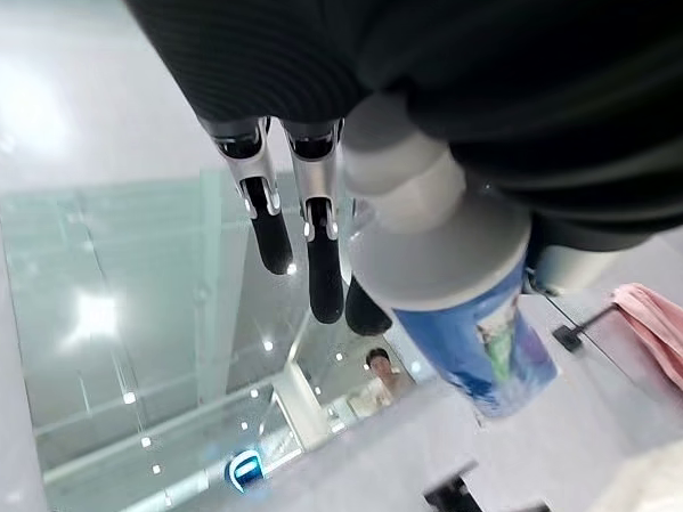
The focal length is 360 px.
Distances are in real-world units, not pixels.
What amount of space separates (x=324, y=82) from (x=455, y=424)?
575 mm

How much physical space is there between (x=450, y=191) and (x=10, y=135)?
2.641 ft

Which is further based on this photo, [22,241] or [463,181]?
[22,241]

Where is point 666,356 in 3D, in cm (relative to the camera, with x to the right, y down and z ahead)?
(73.6, 22.7, 76.5)

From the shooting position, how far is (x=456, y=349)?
8.1cm

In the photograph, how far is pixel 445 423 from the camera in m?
0.528

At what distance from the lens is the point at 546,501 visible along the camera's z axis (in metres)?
0.485

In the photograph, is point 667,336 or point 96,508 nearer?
point 96,508

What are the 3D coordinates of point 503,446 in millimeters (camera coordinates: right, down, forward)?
(249, 294, 524)

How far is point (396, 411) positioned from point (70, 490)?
0.398 m

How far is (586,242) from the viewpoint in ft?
0.223

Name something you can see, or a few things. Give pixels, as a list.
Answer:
- tube (484, 344)

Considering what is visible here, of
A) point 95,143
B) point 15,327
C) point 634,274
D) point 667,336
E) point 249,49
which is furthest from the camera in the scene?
point 634,274

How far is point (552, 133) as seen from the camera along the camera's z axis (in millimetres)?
49

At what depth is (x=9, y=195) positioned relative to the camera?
543 millimetres

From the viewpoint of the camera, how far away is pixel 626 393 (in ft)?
2.185

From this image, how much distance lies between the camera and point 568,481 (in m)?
0.510

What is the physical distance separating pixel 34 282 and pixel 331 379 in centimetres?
44.7
